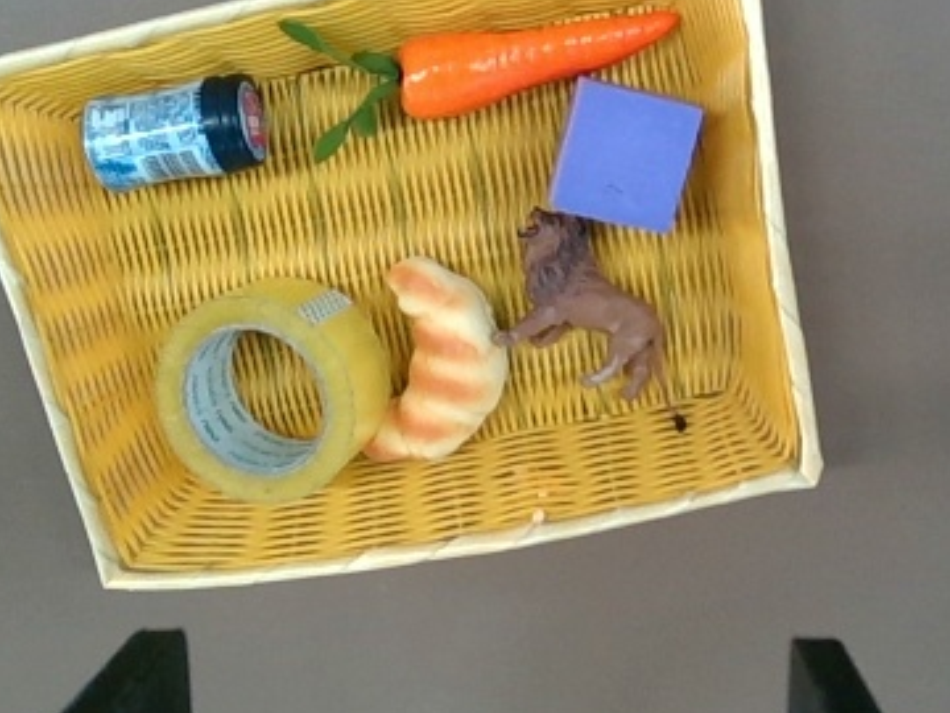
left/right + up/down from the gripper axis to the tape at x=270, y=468 14.1 centimetres to the left / 7.7 centimetres down.
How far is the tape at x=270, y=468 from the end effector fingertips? 39.9 centimetres.
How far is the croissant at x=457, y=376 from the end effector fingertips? 37.6 centimetres.
